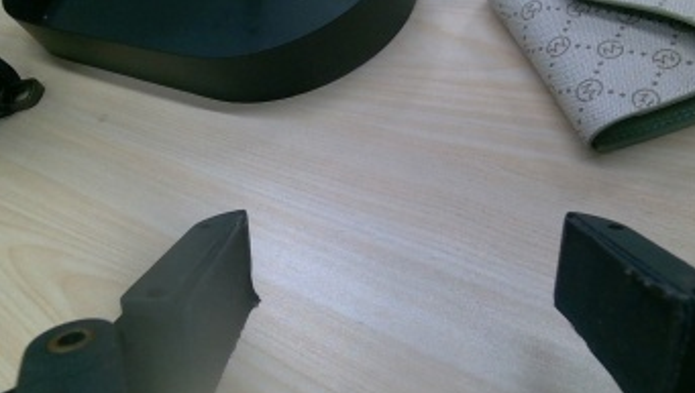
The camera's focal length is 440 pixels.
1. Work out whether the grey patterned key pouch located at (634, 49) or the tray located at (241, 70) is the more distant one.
The farther one is the tray.
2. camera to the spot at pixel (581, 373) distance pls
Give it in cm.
12.2 cm.
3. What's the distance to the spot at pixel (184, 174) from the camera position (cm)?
The depth is 20.8 cm.
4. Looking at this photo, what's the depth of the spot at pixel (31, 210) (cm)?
22.3 cm.
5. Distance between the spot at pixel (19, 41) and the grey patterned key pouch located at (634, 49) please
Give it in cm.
approx 38.4 cm
